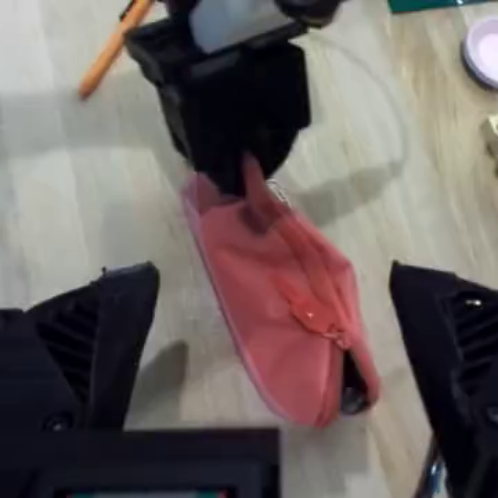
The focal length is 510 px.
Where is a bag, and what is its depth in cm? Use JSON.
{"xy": [282, 275], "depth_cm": 36.0}
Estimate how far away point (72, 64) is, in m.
0.44
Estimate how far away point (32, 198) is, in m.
0.40
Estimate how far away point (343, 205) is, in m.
0.45
